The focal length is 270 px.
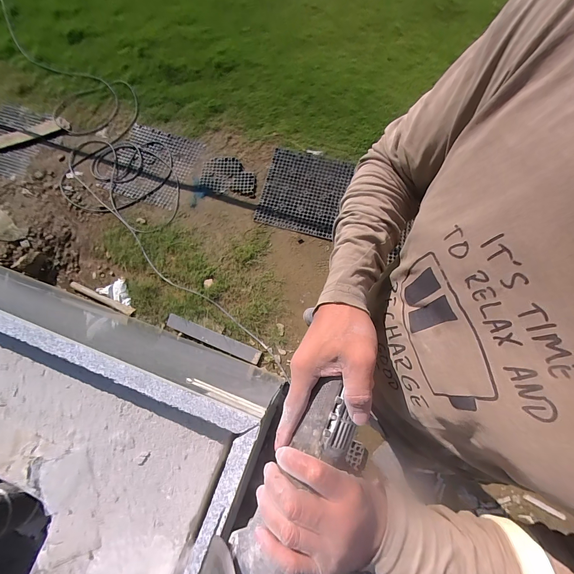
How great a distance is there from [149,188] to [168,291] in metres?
0.60

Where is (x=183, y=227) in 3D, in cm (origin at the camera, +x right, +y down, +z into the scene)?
(-55.8, -32.1, 147.9)

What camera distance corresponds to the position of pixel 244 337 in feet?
4.42

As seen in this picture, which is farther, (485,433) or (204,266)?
(204,266)

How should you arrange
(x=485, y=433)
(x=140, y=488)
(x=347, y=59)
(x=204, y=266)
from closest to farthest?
(x=485, y=433) → (x=140, y=488) → (x=204, y=266) → (x=347, y=59)

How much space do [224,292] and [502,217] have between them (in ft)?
4.30

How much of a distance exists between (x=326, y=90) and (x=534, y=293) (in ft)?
6.07

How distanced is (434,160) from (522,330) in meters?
0.18

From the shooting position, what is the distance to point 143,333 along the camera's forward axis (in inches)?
52.38

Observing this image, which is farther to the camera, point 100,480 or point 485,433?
point 100,480

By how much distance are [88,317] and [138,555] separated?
1.26 meters

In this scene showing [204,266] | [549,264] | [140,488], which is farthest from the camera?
[204,266]

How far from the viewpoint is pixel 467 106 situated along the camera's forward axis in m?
0.22

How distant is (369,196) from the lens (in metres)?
0.32

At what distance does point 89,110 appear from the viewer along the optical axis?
154.1 centimetres

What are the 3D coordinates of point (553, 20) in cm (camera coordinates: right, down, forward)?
(15.5, -15.5, 16.0)

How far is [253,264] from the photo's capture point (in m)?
1.45

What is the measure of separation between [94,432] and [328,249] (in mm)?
1290

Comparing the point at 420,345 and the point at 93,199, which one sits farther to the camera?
the point at 93,199

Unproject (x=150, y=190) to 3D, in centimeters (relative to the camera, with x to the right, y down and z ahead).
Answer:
(-74.9, -53.0, 150.9)

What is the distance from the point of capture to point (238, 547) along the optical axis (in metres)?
0.24

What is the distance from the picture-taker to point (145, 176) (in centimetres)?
154.0

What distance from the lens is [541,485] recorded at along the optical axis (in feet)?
0.58
